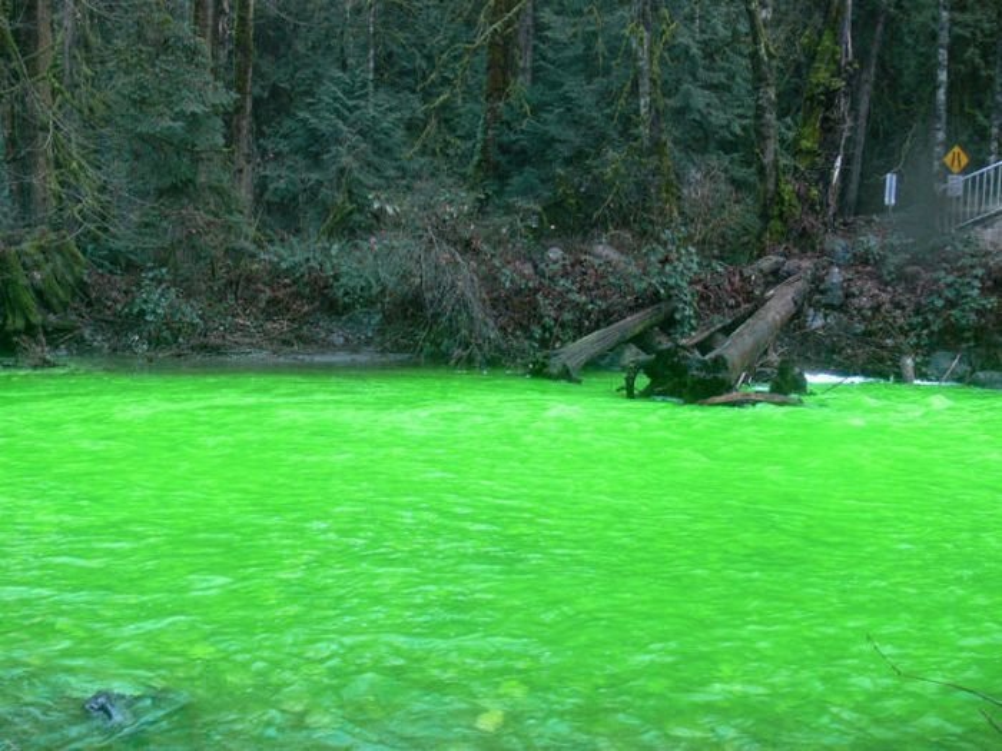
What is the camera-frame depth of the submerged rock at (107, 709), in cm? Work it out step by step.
Edge pixels: (83, 706), (130, 716)
True size across the line of sight ≈ 11.9 cm
Size in the image = √((130 - 83)² + (716 - 706)²) = 48 px
Focal length ≈ 1170 px
Depth = focal length × true size / size in the image = 1170 × 11.9 / 48 = 290.1 cm
